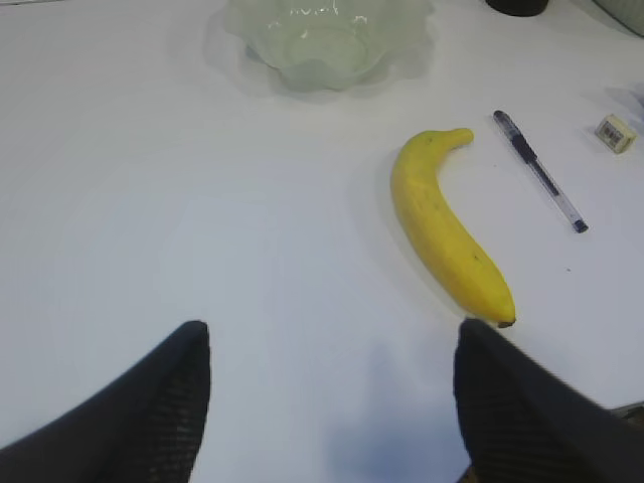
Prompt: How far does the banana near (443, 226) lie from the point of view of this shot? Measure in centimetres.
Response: ~37.2 cm.

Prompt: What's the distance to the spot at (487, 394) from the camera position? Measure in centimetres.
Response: ~9.9 cm.

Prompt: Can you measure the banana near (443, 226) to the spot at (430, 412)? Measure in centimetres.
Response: ~13.1 cm.

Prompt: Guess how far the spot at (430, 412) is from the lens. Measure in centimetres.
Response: ~32.6 cm.

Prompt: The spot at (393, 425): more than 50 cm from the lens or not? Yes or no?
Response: No.

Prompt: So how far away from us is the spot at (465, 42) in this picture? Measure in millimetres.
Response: ~575 mm.

